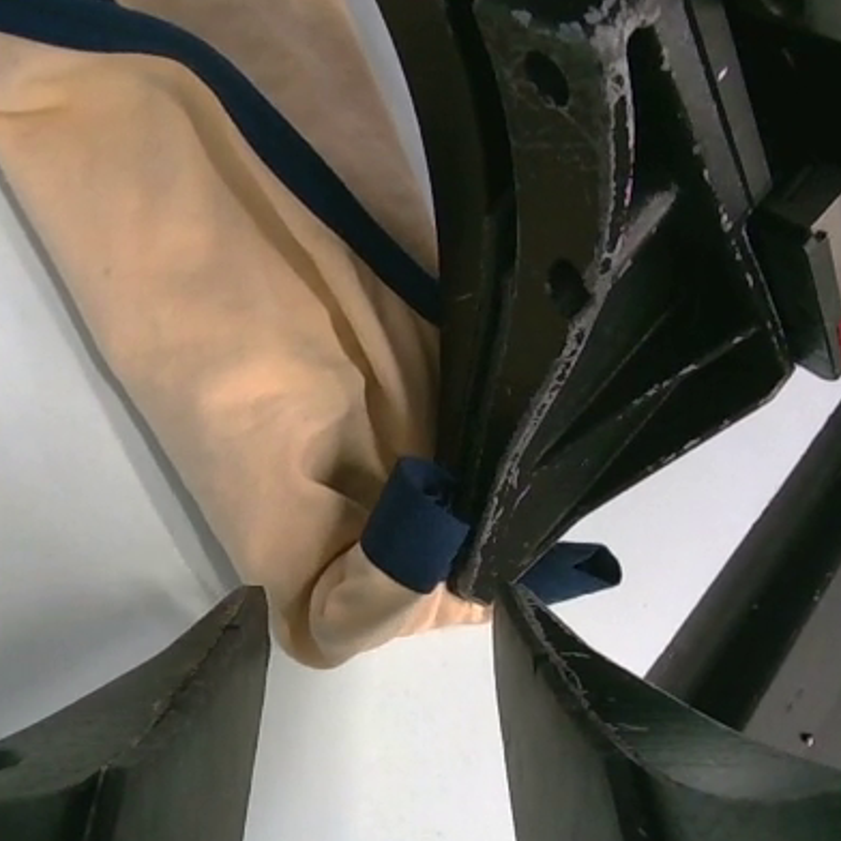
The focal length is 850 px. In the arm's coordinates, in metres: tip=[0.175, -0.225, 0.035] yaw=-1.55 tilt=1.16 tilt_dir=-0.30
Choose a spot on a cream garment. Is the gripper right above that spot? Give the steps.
Cream garment: at (282, 376)
Where the gripper would land: (342, 596)
Gap right in the picture: about -0.011 m
Gap up in the picture: about 0.041 m
Picture right, in the arm's axes = (cos(yaw), sin(yaw)) = (cos(-1.55), sin(-1.55)) = (0.021, -1.000)
Picture up, in the arm's axes = (-sin(yaw), cos(yaw)) = (1.000, 0.021)
Move = gap right * picture right + gap up * picture up = -0.011 * (0.021, -1.000) + 0.041 * (1.000, 0.021) = (0.041, 0.012) m
Target = tip + move = (0.175, -0.225) + (0.041, 0.012) = (0.216, -0.213) m
Distance to move = sqrt(0.041^2 + 0.012^2) = 0.043 m
Lined up (within 0.02 m)? 0.043 >= 0.02, so no
